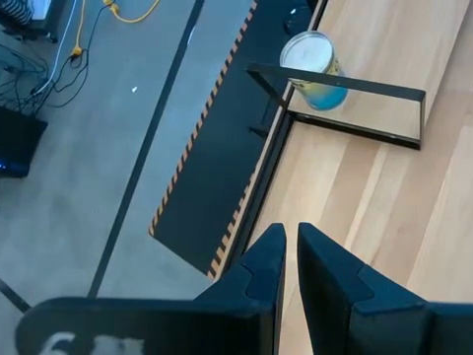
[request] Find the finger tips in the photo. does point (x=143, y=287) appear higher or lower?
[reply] lower
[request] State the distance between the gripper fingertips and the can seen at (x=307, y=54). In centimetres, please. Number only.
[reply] 34.0
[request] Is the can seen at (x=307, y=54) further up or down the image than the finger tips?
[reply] up
